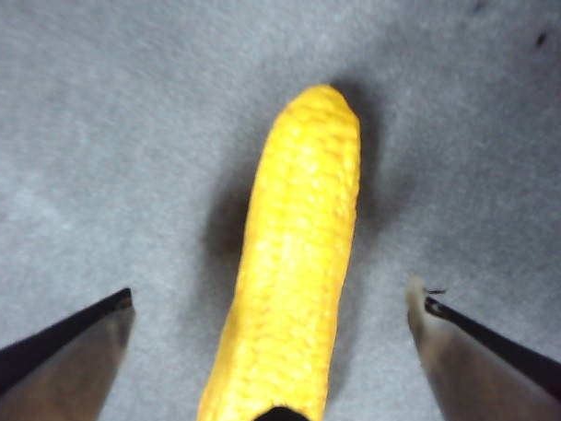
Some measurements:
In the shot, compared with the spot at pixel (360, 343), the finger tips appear higher.
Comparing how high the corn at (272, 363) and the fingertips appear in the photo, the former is lower.
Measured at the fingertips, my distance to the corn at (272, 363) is 2 centimeters.
